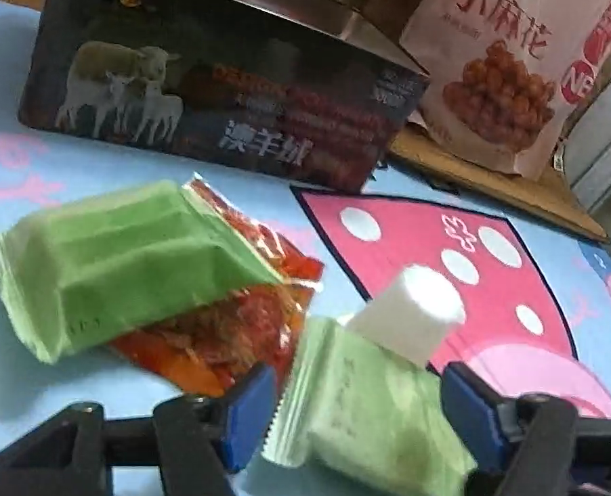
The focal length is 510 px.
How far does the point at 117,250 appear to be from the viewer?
0.15 meters

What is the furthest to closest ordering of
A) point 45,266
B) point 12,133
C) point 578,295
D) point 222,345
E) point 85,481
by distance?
point 578,295 → point 12,133 → point 222,345 → point 45,266 → point 85,481

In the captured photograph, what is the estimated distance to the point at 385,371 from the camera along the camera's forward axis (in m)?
0.17

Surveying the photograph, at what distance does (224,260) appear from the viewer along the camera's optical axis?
16.8cm

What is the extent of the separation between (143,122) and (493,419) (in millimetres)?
199

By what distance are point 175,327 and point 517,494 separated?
12.5cm

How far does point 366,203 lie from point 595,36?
0.30 metres

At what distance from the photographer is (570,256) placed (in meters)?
0.41

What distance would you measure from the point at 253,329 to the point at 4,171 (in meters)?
0.12

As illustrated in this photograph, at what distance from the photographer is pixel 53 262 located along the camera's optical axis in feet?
0.44

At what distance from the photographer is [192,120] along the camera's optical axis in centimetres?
23.5

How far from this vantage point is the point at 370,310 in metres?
0.19

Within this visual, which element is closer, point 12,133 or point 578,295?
point 12,133

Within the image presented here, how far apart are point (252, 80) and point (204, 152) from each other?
0.04m

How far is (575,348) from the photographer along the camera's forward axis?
0.970 ft

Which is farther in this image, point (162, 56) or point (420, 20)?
point (420, 20)

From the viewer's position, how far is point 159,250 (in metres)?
0.15

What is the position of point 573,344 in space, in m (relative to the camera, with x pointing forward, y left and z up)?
(0.298, -0.177, -0.065)

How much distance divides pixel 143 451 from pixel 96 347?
74 mm

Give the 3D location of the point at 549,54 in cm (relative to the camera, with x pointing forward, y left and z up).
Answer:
(38.2, -21.0, 17.3)

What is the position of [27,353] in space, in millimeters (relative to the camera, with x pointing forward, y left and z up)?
(138, 88, -32)

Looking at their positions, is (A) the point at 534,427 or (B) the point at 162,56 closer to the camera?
(A) the point at 534,427

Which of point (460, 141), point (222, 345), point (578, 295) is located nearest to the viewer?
point (222, 345)
